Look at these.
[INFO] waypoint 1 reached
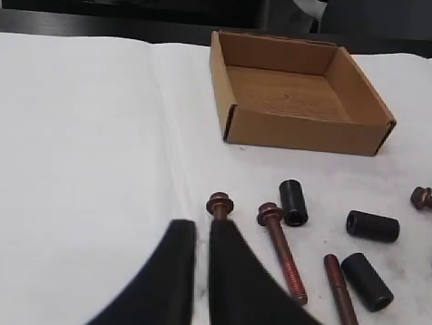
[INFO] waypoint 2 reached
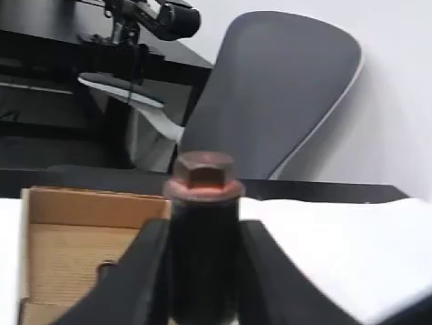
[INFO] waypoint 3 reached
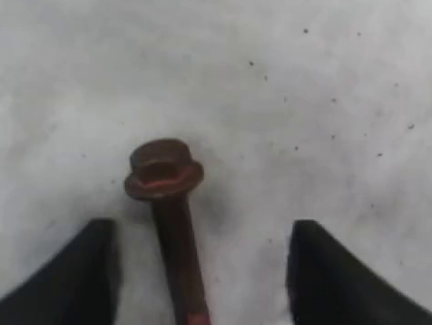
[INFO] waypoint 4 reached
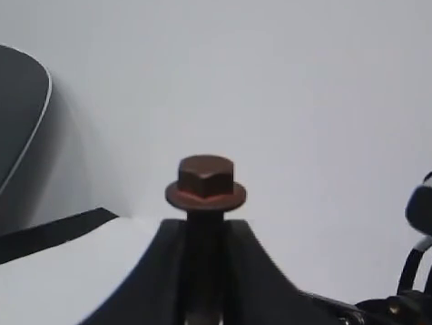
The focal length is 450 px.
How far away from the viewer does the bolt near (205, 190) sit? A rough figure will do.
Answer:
Around 107 millimetres
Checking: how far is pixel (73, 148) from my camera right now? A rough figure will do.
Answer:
Around 932 millimetres
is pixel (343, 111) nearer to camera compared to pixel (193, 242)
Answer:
Nope
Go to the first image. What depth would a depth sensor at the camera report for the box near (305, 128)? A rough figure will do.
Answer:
Around 395 millimetres
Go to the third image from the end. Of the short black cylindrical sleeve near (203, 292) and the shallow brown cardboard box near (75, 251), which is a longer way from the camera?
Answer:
The shallow brown cardboard box
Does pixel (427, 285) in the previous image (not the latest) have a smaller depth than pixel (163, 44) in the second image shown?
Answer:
Yep
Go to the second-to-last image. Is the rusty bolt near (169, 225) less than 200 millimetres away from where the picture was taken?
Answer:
Yep
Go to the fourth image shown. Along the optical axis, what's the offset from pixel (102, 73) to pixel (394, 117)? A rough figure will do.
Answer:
Around -236 millimetres
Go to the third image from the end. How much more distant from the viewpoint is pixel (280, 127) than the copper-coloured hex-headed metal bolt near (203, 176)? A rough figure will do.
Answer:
Around 894 millimetres
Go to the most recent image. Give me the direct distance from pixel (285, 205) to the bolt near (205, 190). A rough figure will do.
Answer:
Around 626 millimetres
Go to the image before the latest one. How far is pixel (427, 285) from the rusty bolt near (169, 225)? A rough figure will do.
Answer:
Around 101 millimetres
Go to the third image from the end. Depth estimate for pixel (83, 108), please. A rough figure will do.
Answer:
Around 2510 millimetres
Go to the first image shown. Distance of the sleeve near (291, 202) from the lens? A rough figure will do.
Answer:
Around 334 millimetres
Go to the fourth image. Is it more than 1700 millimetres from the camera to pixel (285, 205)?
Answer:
Nope
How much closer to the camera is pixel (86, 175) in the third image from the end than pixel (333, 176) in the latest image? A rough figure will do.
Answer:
95 millimetres
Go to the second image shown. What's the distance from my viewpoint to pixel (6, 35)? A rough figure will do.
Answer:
Around 1122 millimetres
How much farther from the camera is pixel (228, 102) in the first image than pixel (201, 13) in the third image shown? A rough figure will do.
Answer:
271 millimetres
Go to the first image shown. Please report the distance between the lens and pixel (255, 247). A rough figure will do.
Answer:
Around 315 millimetres
